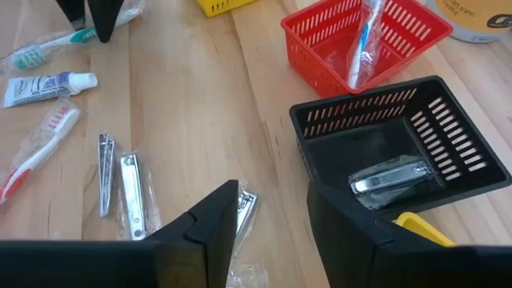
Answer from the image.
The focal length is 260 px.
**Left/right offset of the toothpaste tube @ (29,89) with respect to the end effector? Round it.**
0.26 m left

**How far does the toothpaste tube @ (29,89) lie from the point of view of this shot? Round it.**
approx. 0.28 m

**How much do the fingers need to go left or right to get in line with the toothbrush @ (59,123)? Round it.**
0.21 m left

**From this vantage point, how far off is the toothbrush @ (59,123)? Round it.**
approx. 0.26 m

